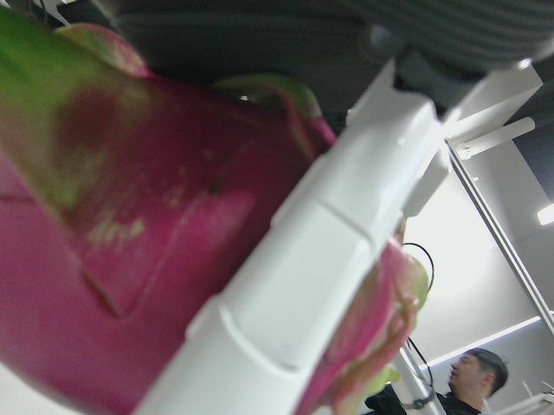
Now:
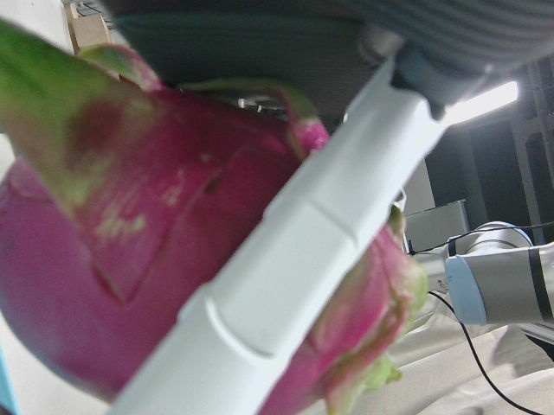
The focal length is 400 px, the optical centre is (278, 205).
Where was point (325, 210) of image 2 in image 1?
moved
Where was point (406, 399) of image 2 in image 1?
out of view
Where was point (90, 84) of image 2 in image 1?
moved
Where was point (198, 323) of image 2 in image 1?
moved
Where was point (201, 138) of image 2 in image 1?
moved
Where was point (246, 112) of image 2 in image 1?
moved
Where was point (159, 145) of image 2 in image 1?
moved
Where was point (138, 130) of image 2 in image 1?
moved
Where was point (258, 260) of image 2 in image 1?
moved
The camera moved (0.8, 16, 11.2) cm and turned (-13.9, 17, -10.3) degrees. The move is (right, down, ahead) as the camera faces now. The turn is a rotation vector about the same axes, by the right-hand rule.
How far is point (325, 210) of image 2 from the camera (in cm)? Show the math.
In image 1: it moved, so can't triangulate
Estimated depth ≈ 7.0 cm
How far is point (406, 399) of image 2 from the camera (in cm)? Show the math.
In image 1: out of view, so can't triangulate
Estimated depth ≈ 79.4 cm
